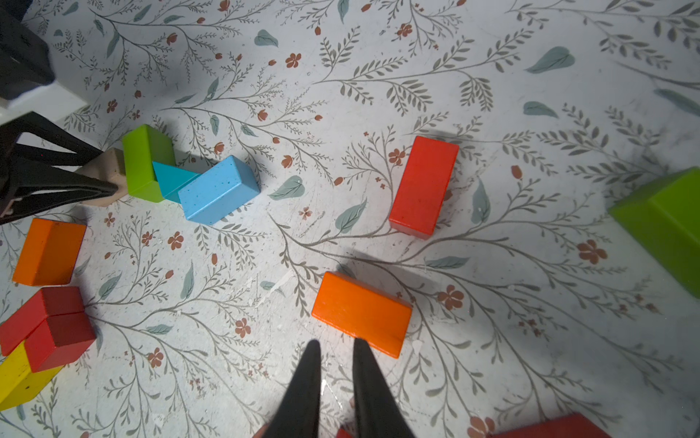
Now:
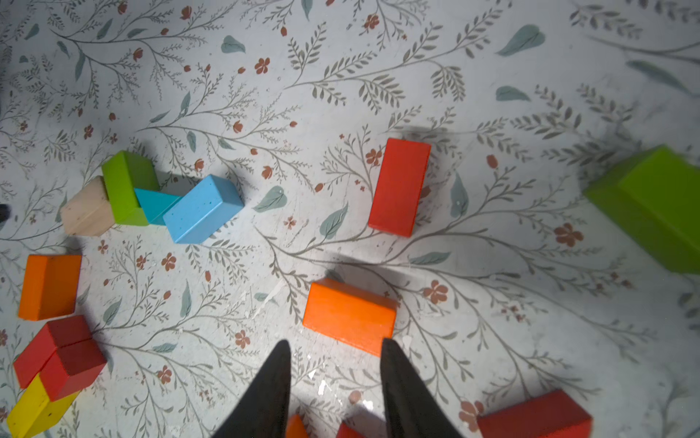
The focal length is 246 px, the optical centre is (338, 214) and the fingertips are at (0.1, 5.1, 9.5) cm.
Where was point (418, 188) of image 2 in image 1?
[442, 189]
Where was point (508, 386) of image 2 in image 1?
[522, 404]
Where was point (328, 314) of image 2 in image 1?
[340, 307]
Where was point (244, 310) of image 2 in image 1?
[248, 297]
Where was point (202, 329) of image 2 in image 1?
[201, 313]
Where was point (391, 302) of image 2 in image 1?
[404, 303]
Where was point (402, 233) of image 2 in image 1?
[423, 232]
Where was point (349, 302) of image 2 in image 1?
[363, 298]
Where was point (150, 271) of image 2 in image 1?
[155, 248]
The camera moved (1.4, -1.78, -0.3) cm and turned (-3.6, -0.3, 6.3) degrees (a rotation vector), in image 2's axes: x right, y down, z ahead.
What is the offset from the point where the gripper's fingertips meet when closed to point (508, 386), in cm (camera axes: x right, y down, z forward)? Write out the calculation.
Match in image 1: (522, 404)
Lens distortion: small
With the camera's turn undone = (522, 404) rotated by (3.6, 0.3, -6.3) degrees = (534, 361)
Disparity in x = 534 - 508 = 26 px
Pixels from centre = 534 - 338 = 196 px
Depth = (focal length * move right - pixels from centre * move ahead) / disparity = (246 * 1.4 - 196 * (-0.3)) / 26 = (344.4 - (-58.8)) / 26 = 403.2 / 26 = 15.5 cm
Right of the camera: about 10.8 cm
Down from the camera: about 10.1 cm
Offset = (right, down, depth) - fingertips = (10.8, 10.1, 15.5) - (0.1, 5.1, 9.5) = (10.7, 5.0, 6.0) cm
Between the fingers? no
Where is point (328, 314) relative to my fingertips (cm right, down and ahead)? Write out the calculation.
Match in image 1: (340, 307)
Lens distortion: small
With the camera's turn undone = (340, 307) rotated by (3.6, 0.3, -6.3) degrees = (350, 289)
Disparity in y = 289 - 314 = -25 px
Pixels from centre = 289 - 214 = 75 px
Depth = (focal length * move down - pixels from centre * move ahead) / disparity = (246 * (-1.78) - 75 * (-0.3)) / (-25) = (-437.88 - (-22.5)) / (-25) = -415.38 / (-25) = 16.6 cm
Right of the camera: about -0.7 cm
Down from the camera: about 6.3 cm
Offset = (right, down, depth) - fingertips = (-0.7, 6.3, 16.6) - (0.1, 5.1, 9.5) = (-0.8, 1.2, 7.1) cm
Between the fingers? no
